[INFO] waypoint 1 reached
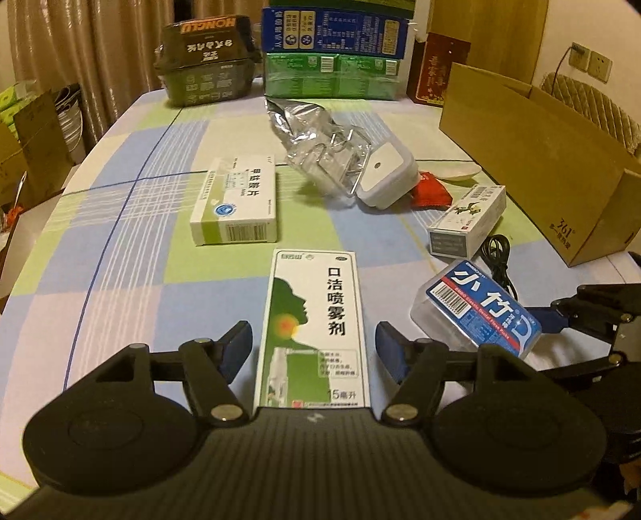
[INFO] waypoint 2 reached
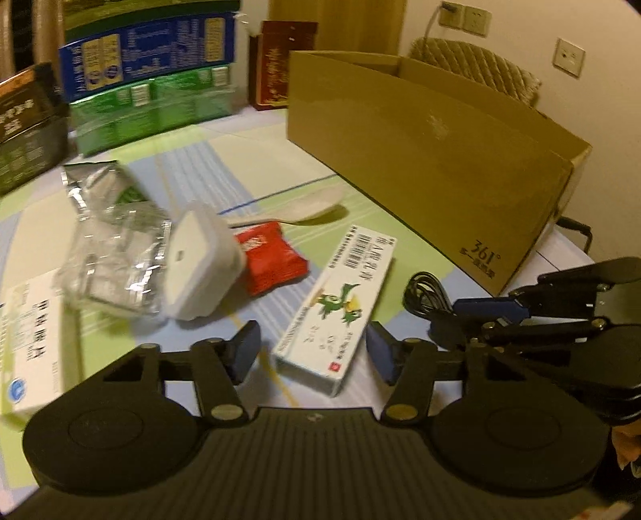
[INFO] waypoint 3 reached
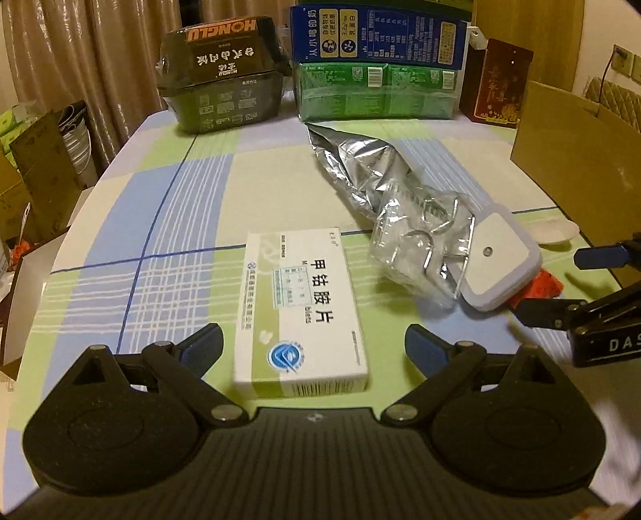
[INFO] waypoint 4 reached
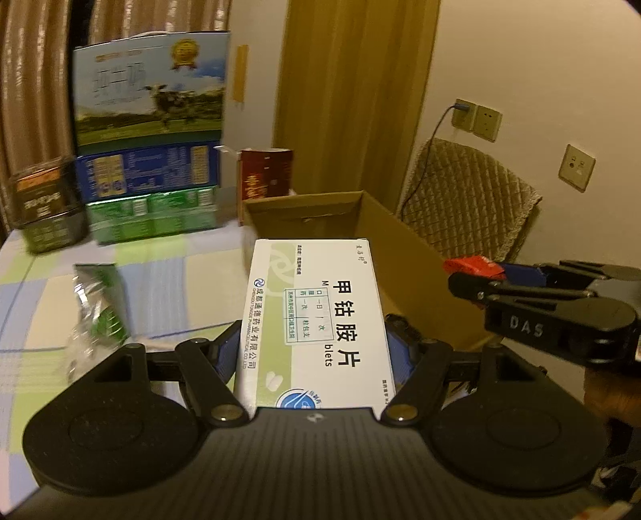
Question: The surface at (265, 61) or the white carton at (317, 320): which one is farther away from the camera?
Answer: surface at (265, 61)

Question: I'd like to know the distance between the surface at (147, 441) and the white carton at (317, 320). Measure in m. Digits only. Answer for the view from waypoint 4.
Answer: 0.097

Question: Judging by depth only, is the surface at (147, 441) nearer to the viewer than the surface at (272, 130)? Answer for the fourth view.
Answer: yes

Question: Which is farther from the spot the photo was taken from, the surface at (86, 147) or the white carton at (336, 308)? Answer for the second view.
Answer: surface at (86, 147)

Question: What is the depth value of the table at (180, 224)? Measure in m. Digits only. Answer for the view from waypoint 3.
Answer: 0.262

